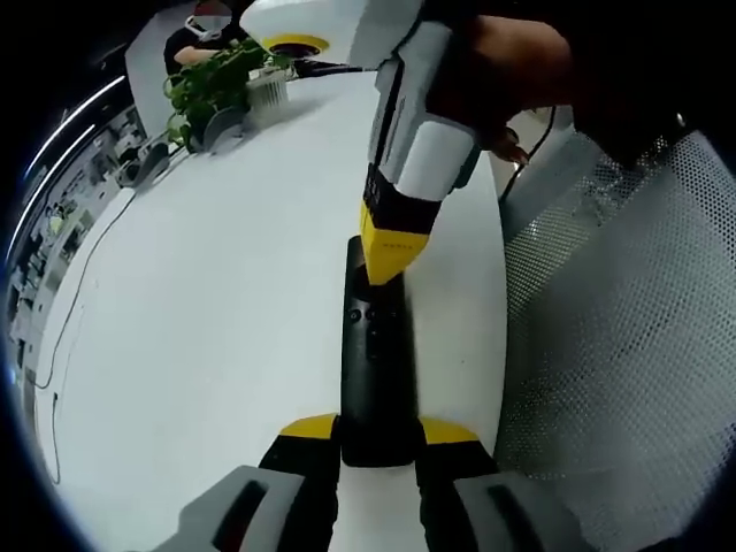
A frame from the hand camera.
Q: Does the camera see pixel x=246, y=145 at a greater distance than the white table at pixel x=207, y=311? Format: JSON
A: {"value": true}
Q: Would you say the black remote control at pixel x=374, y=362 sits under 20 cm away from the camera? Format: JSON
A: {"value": true}
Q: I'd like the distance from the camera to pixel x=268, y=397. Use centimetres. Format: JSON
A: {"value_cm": 12.9}
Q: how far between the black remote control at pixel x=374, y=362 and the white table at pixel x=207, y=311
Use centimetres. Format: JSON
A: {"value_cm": 14.3}
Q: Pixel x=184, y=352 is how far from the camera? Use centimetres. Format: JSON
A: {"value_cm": 14.2}
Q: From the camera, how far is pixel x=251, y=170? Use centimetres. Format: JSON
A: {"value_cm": 27.6}
